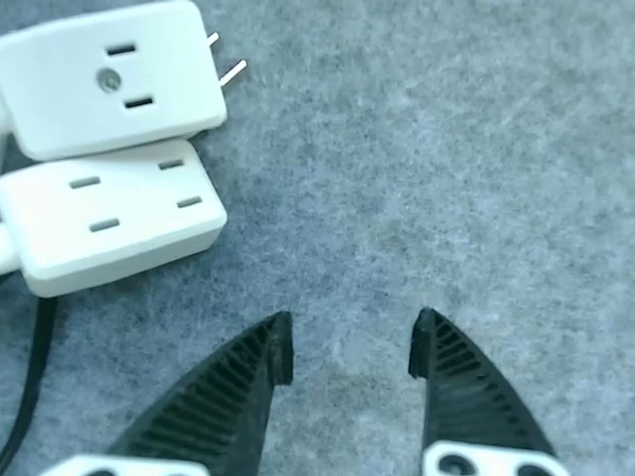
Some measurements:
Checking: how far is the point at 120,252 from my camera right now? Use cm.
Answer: 11.3cm
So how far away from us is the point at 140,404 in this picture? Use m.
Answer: 0.146m
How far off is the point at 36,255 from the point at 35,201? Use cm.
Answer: 1.3cm
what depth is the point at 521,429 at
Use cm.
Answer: 8.3cm
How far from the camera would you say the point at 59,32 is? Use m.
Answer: 0.107m
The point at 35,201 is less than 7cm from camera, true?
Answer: nope
